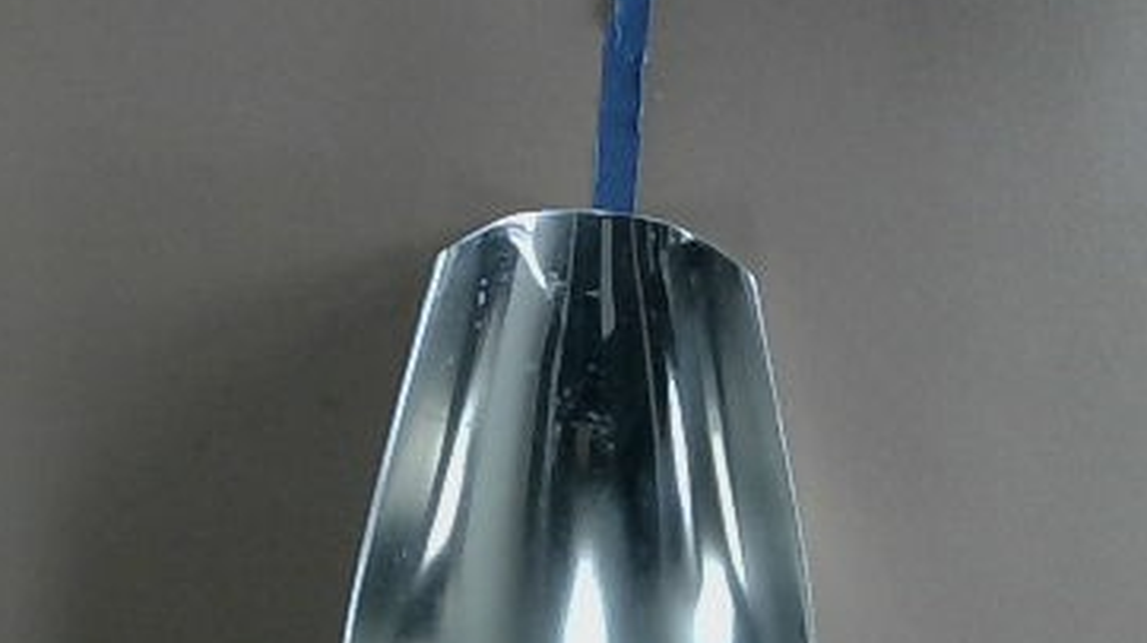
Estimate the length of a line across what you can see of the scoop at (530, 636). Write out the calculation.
Real span ~ 10.1 cm
Opposite edges: (346, 636), (809, 636)
Apparent span = 809 - 346 = 463 px
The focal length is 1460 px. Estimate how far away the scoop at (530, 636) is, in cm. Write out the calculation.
Distance from the camera = focal length * real span / apparent span = 1460 * 10.1 / 463 = 31.8 cm
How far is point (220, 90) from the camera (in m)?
0.35
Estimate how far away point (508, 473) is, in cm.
31.7
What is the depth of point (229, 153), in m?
0.35
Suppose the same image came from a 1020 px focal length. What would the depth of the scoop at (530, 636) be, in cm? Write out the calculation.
Distance from the camera = focal length * real span / apparent span = 1020 * 10.1 / 463 = 22.3 cm
